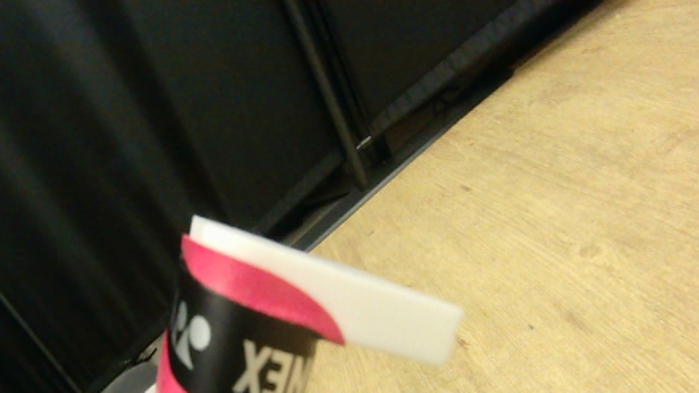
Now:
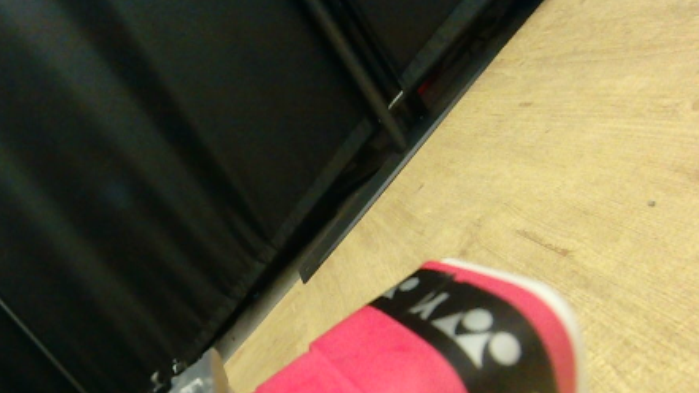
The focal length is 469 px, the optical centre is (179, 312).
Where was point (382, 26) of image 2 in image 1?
[365, 71]
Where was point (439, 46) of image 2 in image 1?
[410, 100]
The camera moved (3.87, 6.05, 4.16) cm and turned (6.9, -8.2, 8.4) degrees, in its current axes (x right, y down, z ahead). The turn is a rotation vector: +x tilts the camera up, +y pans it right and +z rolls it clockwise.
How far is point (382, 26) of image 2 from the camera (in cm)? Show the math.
In image 1: (365, 71)
Lens distortion: small
Without the rotation = (365, 71) rotated by (-6.9, 8.2, -8.4) degrees = (400, 97)
Shift in y = 97 - 26 = 71 px
Pixels from centre = 97 - 312 = -215 px
Depth = (focal length * move down - pixels from centre * move ahead) / shift = (469 * 6.05 - (-215) * 4.16) / 71 = (2837.45 - (-894.4)) / 71 = 3731.85 / 71 = 52.6 cm
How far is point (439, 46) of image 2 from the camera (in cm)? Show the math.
In image 1: (410, 100)
Lens distortion: small
Without the rotation = (410, 100) rotated by (-6.9, 8.2, -8.4) degrees = (453, 115)
Shift in y = 115 - 46 = 69 px
Pixels from centre = 115 - 312 = -197 px
Depth = (focal length * move down - pixels from centre * move ahead) / shift = (469 * 6.05 - (-197) * 4.16) / 69 = (2837.45 - (-819.52)) / 69 = 3656.97 / 69 = 53.0 cm
